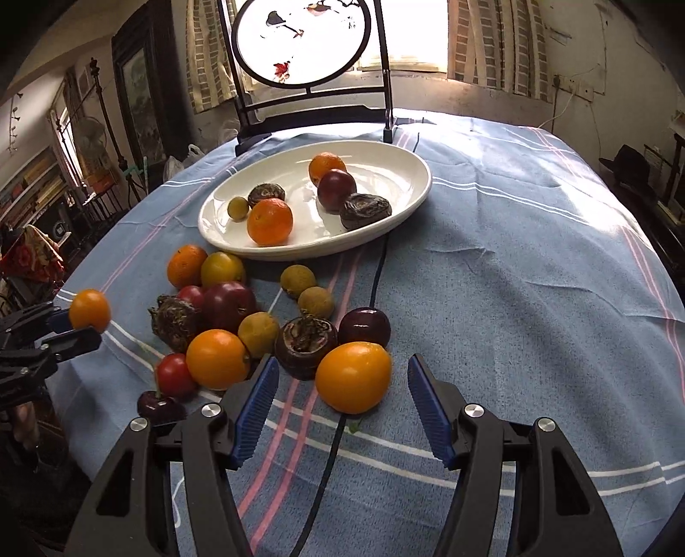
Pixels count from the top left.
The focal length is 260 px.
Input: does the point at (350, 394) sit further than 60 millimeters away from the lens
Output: yes
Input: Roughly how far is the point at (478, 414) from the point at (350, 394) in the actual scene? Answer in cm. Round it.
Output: Measured in 3D, the distance from the point at (478, 414) to the point at (350, 394) is 6 centimeters.
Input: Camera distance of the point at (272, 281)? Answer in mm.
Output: The camera sees the point at (272, 281) at a depth of 210 millimeters.
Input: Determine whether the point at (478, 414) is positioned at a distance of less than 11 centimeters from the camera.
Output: yes
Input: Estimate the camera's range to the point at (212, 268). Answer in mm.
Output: Relative to the camera, the point at (212, 268) sits at a depth of 185 millimeters.
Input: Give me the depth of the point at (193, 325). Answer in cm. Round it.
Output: The point at (193, 325) is at a depth of 15 centimeters.
